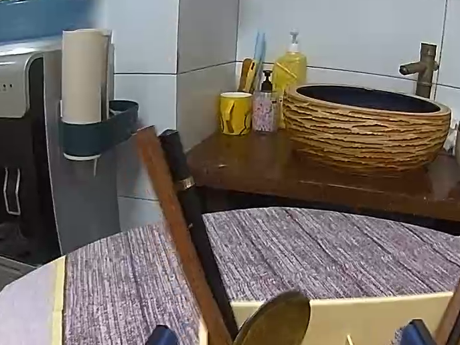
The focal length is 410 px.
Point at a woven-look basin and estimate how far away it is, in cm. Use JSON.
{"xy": [368, 129], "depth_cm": 74.5}
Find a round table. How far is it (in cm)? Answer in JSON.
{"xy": [127, 307], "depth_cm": 39.2}
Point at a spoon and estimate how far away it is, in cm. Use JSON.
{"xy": [272, 338], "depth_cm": 16.6}
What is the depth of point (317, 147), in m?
0.82
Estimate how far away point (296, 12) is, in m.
1.06
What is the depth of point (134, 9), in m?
0.74
